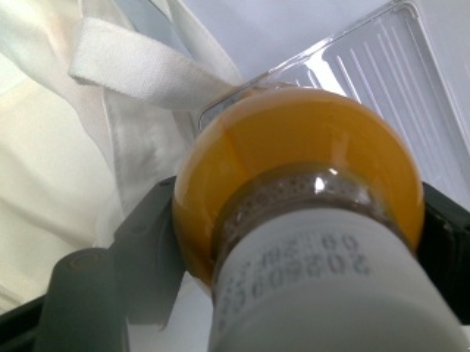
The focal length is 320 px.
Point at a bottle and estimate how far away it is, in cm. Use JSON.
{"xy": [300, 201], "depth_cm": 6.3}
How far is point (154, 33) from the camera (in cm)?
22.1
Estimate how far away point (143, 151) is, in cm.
16.7
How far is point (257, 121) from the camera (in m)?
0.074
